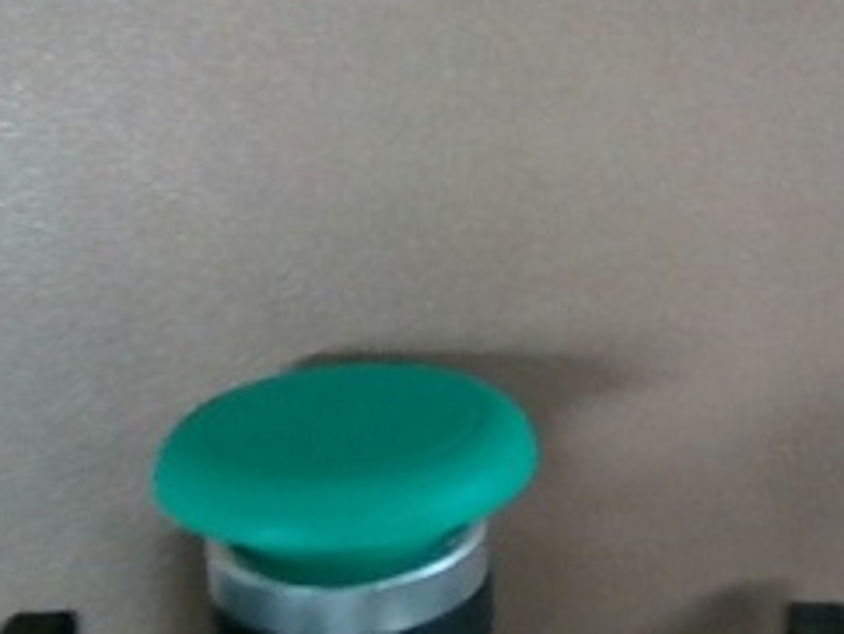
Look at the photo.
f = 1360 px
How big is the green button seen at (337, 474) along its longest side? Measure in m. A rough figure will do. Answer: Probably 0.04 m.
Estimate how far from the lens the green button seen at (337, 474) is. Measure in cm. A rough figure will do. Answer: The depth is 13 cm.
